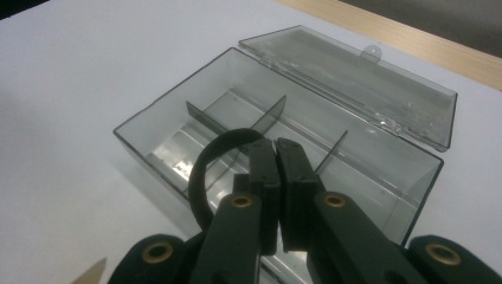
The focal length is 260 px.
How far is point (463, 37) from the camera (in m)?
1.006
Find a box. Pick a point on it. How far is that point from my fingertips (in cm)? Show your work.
Where the fingertips would meet: at (270, 156), depth ≈ 11.2 cm
Box: at (313, 91), depth ≈ 20.0 cm
Forward = object depth - fingertip depth = 20.0 - 11.2 = 8.8 cm
Right of the fingertips ≈ 4.0 cm
Down from the fingertips ≈ -4.6 cm
Straight-line distance = √(forward² + right² + down²) = √(8.8² + 4.0² + (-4.6)²) = 10.7 cm
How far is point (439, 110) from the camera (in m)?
0.230
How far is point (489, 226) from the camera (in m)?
0.183
